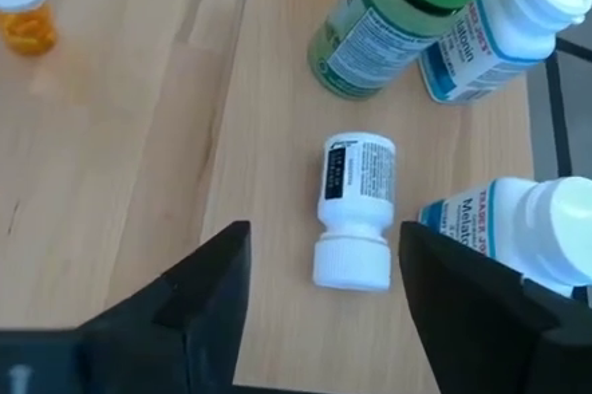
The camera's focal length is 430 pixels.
- how far the upright green bottle at [401, 8] from the small white bottle at [352, 211]
(in inches) Answer in a sentence.
- distance from the upright green bottle at [401, 8] to the small white bottle at [352, 211] is roughly 3.4 inches
- Longest side of the small white bottle at [352, 211] — how long (inches)? Answer in a sentence.
- Based on the photo, the length of the small white bottle at [352, 211] is estimated at 2.6 inches.
- What is the depth value of the upright green bottle at [401, 8] (inches)? Answer in a sentence.
- The distance between the lens and the upright green bottle at [401, 8] is 6.9 inches.
- How far away from the viewer does the small white bottle at [352, 211] sit (inches)? Answer in a sentence.
- The z-distance from the camera to the small white bottle at [352, 211] is 7.2 inches.
- Tell me the width of the small white bottle at [352, 211] in the real world. (in inches) Answer in a sentence.
- The small white bottle at [352, 211] is approximately 1.3 inches in width.
